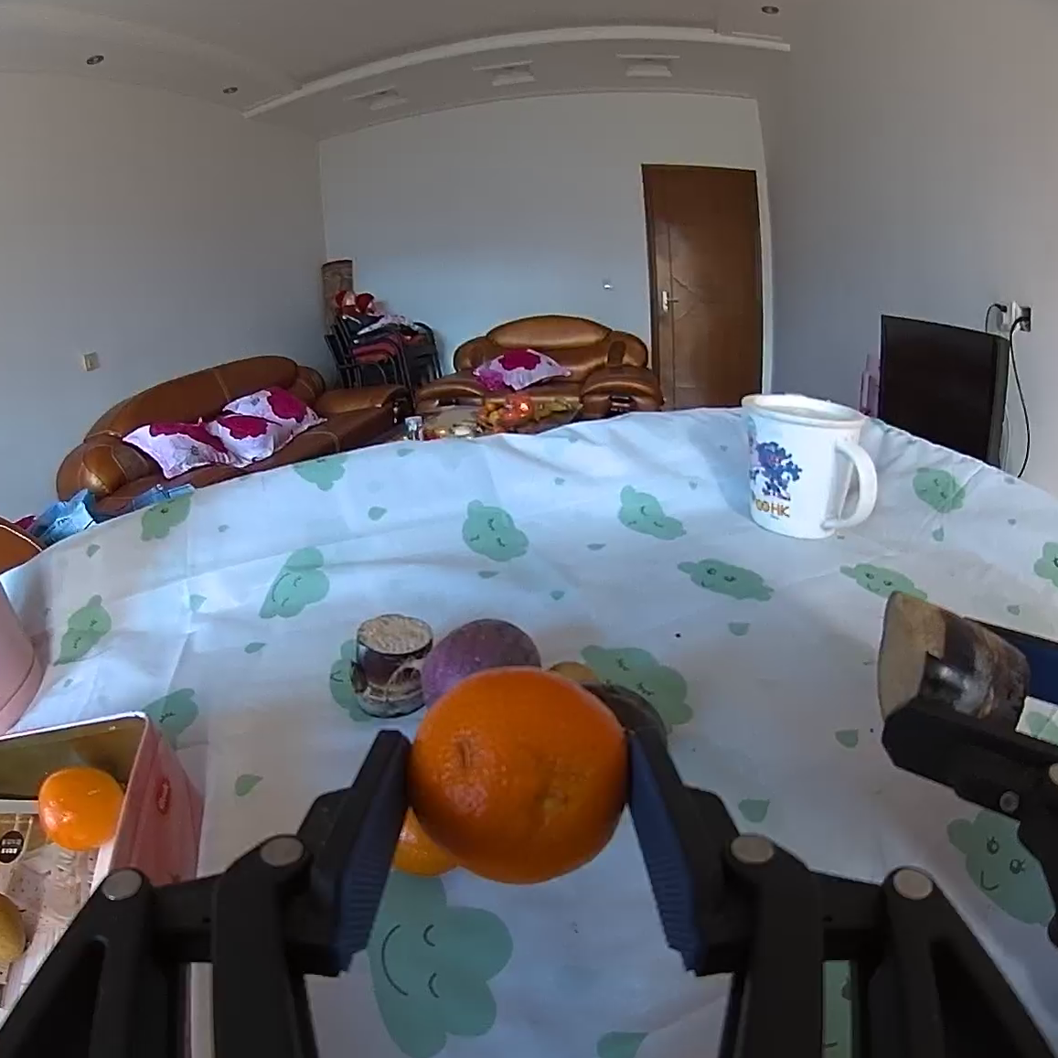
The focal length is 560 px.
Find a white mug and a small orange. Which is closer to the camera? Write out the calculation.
White mug: at (805, 448), depth ~ 34.5 cm
Small orange: at (520, 774), depth ~ 10.0 cm
Comparison: 10.0 < 34.5
Closer: small orange
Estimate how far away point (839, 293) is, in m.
2.482
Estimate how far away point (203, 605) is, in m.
0.344
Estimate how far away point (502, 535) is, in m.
0.405
